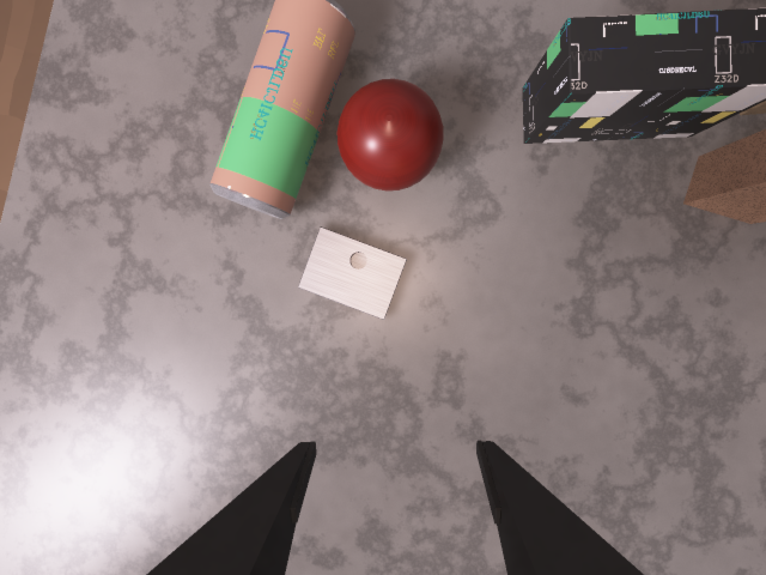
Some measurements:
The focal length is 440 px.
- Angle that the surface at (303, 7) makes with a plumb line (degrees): 89
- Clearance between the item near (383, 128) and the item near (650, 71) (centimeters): 6.0
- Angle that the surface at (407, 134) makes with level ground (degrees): 24
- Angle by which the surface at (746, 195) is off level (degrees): 90
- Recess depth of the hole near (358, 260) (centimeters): 0.7
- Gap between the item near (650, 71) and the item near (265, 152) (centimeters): 11.7
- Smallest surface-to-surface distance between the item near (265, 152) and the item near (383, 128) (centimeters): 1.3
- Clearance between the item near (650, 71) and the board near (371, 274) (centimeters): 11.4
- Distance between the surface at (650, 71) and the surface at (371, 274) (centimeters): 19.4
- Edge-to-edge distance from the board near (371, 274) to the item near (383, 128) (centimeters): 3.8
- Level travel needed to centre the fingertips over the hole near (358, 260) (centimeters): 7.4
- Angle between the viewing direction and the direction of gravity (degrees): 2
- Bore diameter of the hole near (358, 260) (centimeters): 1.2
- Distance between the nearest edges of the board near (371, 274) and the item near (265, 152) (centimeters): 2.2
